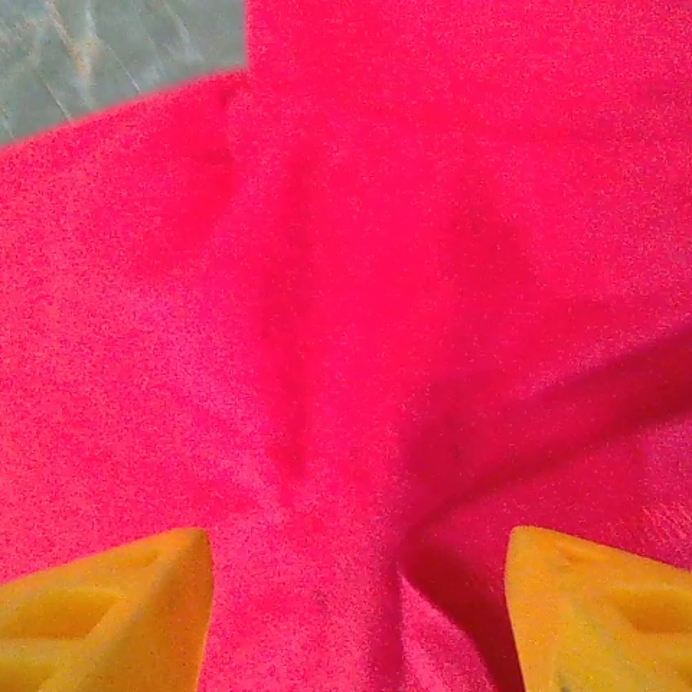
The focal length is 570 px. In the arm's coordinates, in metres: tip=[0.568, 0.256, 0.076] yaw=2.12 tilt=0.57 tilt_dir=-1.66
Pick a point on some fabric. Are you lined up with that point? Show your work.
Fabric: at (381, 299)
Spot straight below the gripper: (436, 476)
Gap right in the picture: about -0.015 m
Gap up in the picture: about 0.039 m
Picture right, in the arm's axes = (cos(yaw), sin(yaw)) = (cos(2.12), sin(2.12)) = (-0.522, 0.853)
Picture up, in the arm's axes = (-sin(yaw), cos(yaw)) = (-0.853, -0.522)
Move = gap right * picture right + gap up * picture up = -0.015 * (-0.522, 0.853) + 0.039 * (-0.853, -0.522) = (-0.025, -0.033) m
Goal = tip + move = (0.568, 0.256) + (-0.025, -0.033) = (0.543, 0.223) m
Length of the move = sqrt((-0.025)^2 + (-0.033)^2) = 0.041 m
Lined up (within 0.02 m)? 0.041 >= 0.02, so no
